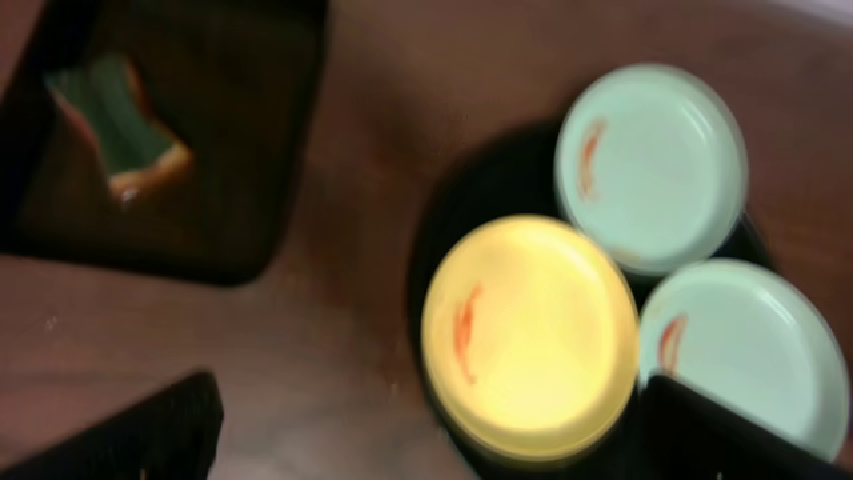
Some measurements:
The forward offset of the yellow plate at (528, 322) from the gripper's fingertips along the gripper's pointing direction is 225 mm.
The TCP must translate sideways to align with the yellow plate, by 82 mm right.
